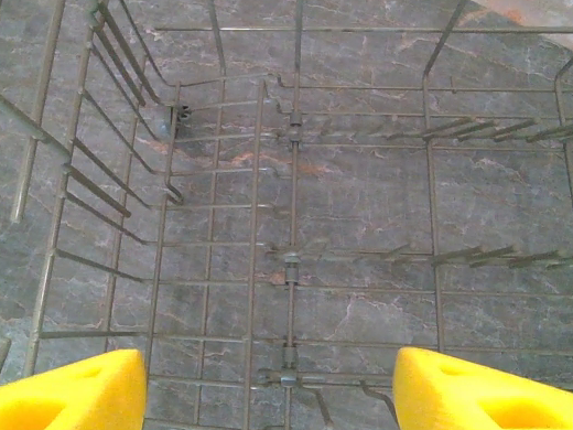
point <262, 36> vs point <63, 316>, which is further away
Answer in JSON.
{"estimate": "point <262, 36>"}

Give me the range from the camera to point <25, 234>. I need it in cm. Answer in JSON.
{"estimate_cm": 37.2}

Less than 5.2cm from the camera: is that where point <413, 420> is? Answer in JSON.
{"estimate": false}

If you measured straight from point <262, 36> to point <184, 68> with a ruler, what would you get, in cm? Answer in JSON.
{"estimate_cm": 8.5}

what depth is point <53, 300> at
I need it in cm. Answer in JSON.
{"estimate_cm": 35.6}

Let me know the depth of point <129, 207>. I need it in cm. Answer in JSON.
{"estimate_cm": 38.0}

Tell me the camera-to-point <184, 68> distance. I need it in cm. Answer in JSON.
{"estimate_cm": 41.9}

